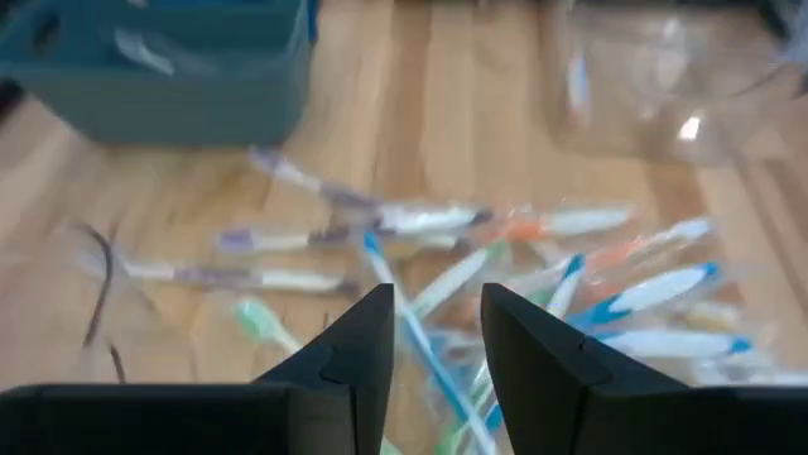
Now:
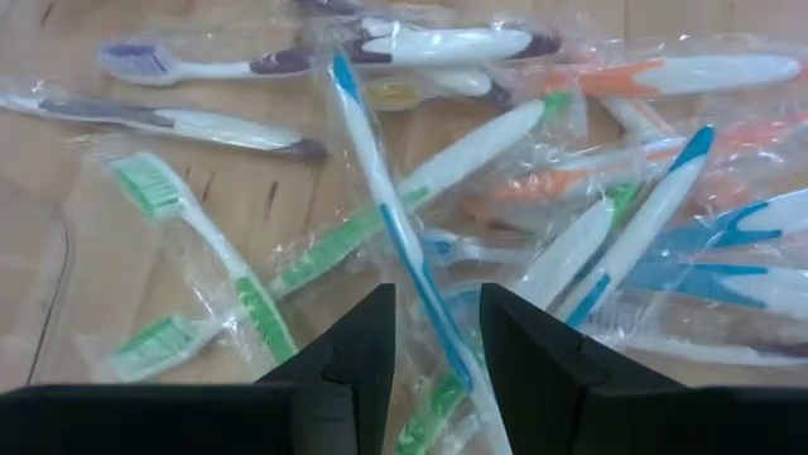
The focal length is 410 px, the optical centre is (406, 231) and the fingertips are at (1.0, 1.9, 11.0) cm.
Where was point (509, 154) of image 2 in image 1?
[472, 280]
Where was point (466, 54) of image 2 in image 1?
[439, 225]
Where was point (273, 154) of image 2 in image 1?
[325, 293]
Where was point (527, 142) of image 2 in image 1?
[481, 272]
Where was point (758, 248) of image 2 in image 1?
[621, 321]
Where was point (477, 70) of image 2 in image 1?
[446, 233]
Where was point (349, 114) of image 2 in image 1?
[379, 266]
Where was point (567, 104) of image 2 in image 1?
[501, 248]
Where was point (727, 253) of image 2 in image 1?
[604, 326]
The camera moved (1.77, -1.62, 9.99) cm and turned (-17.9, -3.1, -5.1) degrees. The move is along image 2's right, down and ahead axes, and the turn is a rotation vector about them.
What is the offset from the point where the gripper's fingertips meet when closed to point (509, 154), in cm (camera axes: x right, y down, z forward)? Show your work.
Match in image 1: (472, 280)
Lens distortion: small
Without the rotation = (472, 280) rotated by (17.9, 3.1, 5.1) degrees = (497, 158)
Parallax in x = 497 − 509 = -12 px
Pixels from centre = 497 − 406 = 91 px
Depth = (focal length × move right − pixels from centre × move ahead) ÷ parallax = (410 × 1.77 − 91 × 9.99) ÷ (-12) = (725.7 − 909.09) ÷ (-12) = -183.39 ÷ (-12) = 15.3 cm
Right of the camera = (x − centre x) × depth ÷ focal length = (509 − 406) × 15.3 ÷ 410 = 3.8 cm
Down from the camera = (y − centre y) × depth ÷ focal length = (154 − 231) × 15.3 ÷ 410 = -2.9 cm
Offset = (right, down, depth) − fingertips = (3.8, -2.9, 15.3) − (1.0, 1.9, 11.0) = (2.8, -4.8, 4.3) cm
Between the fingers? no
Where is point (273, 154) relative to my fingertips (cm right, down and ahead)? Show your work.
Match in image 1: (325, 293)
Lens distortion: small
Without the rotation = (325, 293) rotated by (17.9, 3.1, 5.1) degrees = (348, 158)
Parallax in x = 348 − 273 = 75 px
Pixels from centre = 348 − 406 = -58 px
Depth = (focal length × move right − pixels from centre × move ahead) ÷ parallax = (410 × 1.77 − (-58) × 9.99) ÷ 75 = (725.7 − (-579.42)) ÷ 75 = 1305.12 ÷ 75 = 17.4 cm
Right of the camera = (x − centre x) × depth ÷ focal length = (273 − 406) × 17.4 ÷ 410 = -5.6 cm
Down from the camera = (y − centre y) × depth ÷ focal length = (154 − 231) × 17.4 ÷ 410 = -3.3 cm
Offset = (right, down, depth) − fingertips = (-5.6, -3.3, 17.4) − (1.0, 1.9, 11.0) = (-6.6, -5.2, 6.4) cm
Between the fingers? no
